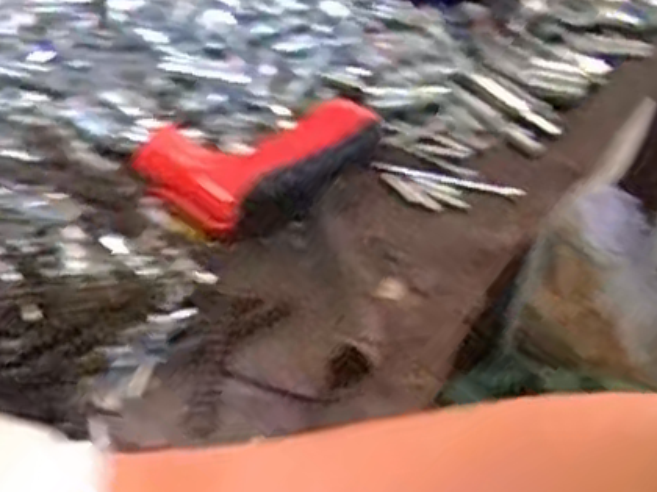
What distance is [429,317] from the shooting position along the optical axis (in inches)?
20.50

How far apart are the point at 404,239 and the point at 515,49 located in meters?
0.200

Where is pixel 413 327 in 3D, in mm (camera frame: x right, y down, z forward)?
(43, 41, 512)

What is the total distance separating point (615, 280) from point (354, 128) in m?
0.881

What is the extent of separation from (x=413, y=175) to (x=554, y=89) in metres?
0.125

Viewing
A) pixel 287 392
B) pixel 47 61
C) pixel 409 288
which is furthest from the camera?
pixel 47 61

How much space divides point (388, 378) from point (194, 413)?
3.80 inches

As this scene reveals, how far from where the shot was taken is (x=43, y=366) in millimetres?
453

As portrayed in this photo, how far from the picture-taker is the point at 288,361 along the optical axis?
0.483 metres

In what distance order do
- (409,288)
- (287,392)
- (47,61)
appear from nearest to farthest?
(287,392), (409,288), (47,61)

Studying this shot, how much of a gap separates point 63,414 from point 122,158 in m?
0.160

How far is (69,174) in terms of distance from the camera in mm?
517

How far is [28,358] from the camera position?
45.2 cm

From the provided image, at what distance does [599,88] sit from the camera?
667 millimetres

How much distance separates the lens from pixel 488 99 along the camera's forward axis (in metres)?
0.655

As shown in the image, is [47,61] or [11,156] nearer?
[11,156]

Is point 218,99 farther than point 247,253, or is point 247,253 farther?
point 218,99

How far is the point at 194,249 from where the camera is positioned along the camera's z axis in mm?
525

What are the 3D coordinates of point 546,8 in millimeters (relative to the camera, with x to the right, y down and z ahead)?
(145, -160, 689)

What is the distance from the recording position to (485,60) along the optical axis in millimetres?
680

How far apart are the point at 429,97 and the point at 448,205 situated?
0.292ft

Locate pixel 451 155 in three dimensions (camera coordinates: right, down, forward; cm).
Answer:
(7.4, -5.6, 62.1)

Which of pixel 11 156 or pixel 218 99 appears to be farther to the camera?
pixel 218 99
